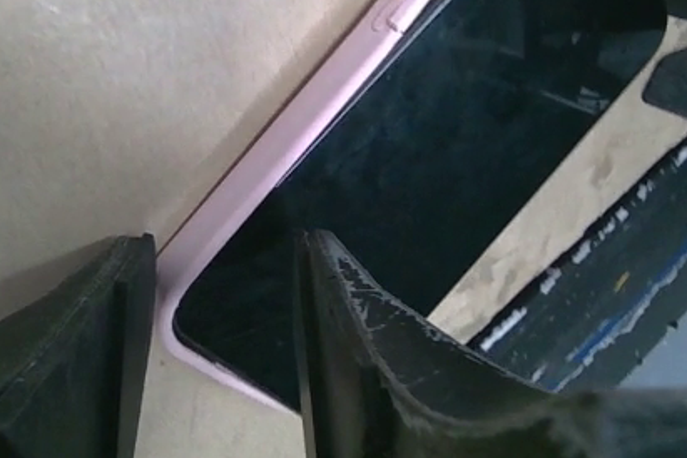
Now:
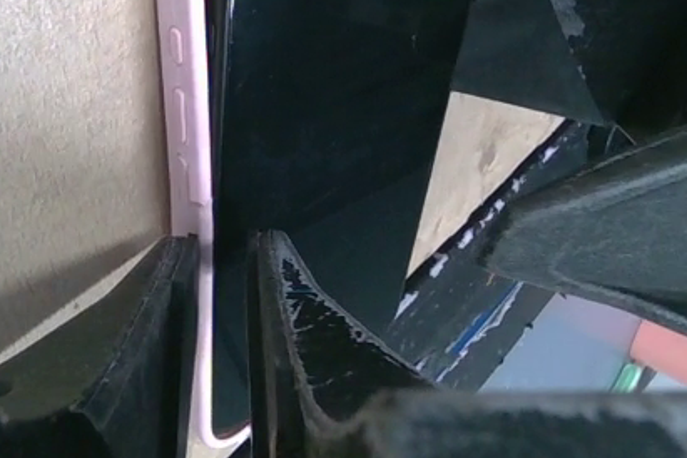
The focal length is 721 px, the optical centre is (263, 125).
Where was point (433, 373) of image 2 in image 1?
[553, 380]
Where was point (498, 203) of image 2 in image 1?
[621, 210]
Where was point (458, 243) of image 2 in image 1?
[573, 257]
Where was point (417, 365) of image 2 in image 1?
[533, 374]
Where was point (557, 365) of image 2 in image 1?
out of view
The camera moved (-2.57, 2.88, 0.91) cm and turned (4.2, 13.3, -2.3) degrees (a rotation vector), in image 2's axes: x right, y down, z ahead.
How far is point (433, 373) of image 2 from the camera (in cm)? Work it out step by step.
In image 1: (553, 380)
Lens distortion: small
Corrected for the turn = (553, 380) rotated by (-4.2, -13.3, 2.3) degrees = (367, 431)
Shift in x = 367 − 433 = -66 px
Pixels from centre = 367 − 263 = 104 px
Depth = (focal length × move right − pixels from centre × move ahead) / shift = (721 × (-2.57) − 104 × 0.91) / (-66) = (-1852.97 − 94.64) / (-66) = -1947.61 / (-66) = 29.5 cm
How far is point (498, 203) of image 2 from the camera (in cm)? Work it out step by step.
In image 1: (621, 210)
Lens distortion: small
Corrected for the turn = (621, 210) rotated by (-4.2, -13.3, 2.3) degrees = (429, 265)
Shift in x = 429 − 498 = -69 px
Pixels from centre = 429 − 263 = 166 px
Depth = (focal length × move right − pixels from centre × move ahead) / shift = (721 × (-2.57) − 166 × 0.91) / (-69) = (-1852.97 − 151.06) / (-69) = -2004.03 / (-69) = 29.0 cm
